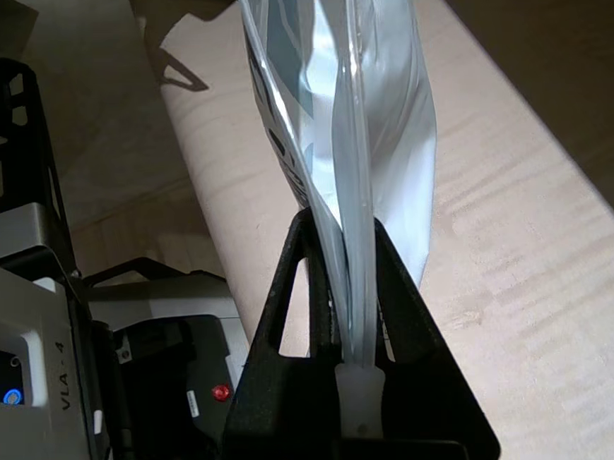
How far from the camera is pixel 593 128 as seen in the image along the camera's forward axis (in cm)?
27.1

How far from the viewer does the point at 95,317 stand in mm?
810

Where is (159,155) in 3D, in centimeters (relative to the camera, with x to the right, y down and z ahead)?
(-41.6, -21.0, 126.7)

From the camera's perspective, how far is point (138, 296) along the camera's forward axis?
823 mm

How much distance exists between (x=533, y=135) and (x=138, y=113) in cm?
127.4

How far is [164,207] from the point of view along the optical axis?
47.07 inches

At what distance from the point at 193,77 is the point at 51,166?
0.28m

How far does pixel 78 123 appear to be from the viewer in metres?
1.36

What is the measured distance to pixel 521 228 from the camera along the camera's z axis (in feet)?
0.83

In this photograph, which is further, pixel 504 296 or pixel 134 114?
pixel 134 114

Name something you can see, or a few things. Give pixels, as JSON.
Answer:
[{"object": "bag", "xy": [336, 107]}]

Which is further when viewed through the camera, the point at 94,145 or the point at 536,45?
the point at 94,145

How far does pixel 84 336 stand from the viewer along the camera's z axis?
0.45m

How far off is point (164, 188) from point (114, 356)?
0.77 m

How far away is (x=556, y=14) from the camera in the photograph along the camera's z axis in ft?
1.01

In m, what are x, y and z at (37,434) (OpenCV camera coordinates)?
(-0.196, 0.149, 0.322)

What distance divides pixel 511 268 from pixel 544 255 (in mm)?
19

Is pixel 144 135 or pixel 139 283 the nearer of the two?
pixel 139 283
